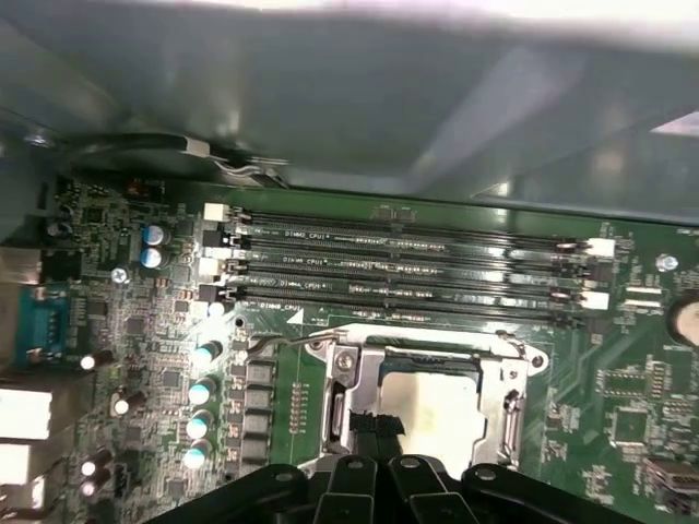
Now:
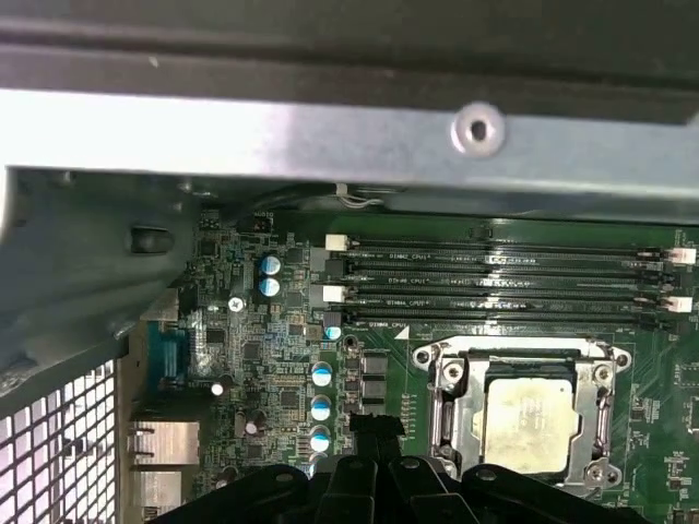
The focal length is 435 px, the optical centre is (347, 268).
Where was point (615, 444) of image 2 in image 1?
[528, 454]
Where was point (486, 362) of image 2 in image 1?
[382, 354]
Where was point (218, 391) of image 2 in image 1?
[89, 364]
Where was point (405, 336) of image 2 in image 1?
[299, 321]
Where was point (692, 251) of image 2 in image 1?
[610, 243]
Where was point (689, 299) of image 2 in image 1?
[605, 295]
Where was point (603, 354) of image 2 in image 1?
[516, 353]
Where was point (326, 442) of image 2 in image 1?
[203, 428]
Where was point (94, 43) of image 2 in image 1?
out of view
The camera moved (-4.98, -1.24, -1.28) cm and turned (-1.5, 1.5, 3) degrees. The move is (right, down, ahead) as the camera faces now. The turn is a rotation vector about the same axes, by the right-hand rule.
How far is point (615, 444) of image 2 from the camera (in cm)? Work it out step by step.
In image 1: (528, 454)
Lens distortion: small
With the camera's turn undone = (528, 454) rotated by (1.5, -1.5, -3) degrees = (522, 430)
Shift in x = 522 − 615 = -93 px
Pixels from centre = 522 − 347 = 175 px
Depth = (focal length × move right − pixels from centre × move ahead) ÷ shift = (435 × (-4.98) − 175 × (-1.28)) ÷ (-93) = (-2166.3 − (-224)) ÷ (-93) = -1942.3 ÷ (-93) = 20.9 cm
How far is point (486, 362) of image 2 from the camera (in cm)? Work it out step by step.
In image 1: (382, 354)
Lens distortion: small
With the camera's turn undone = (382, 354) rotated by (1.5, -1.5, -3) degrees = (375, 340)
Shift in x = 375 − 486 = -111 px
Pixels from centre = 375 − 347 = 28 px
Depth = (focal length × move right − pixels from centre × move ahead) ÷ shift = (435 × (-4.98) − 28 × (-1.28)) ÷ (-111) = (-2166.3 − (-35.84)) ÷ (-111) = -2130.46 ÷ (-111) = 19.2 cm
